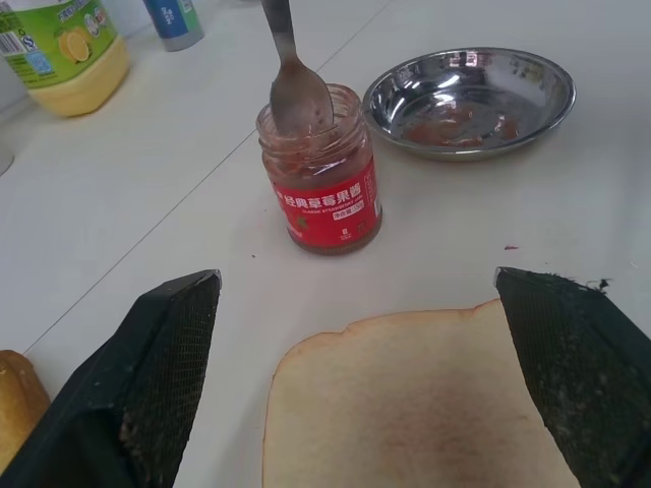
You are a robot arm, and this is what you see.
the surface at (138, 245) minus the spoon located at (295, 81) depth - 9.6 cm
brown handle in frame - no
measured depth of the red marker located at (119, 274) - not visible
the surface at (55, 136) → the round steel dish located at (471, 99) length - 41.1 cm
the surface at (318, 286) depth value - 21.8 cm
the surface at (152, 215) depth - 29.3 cm
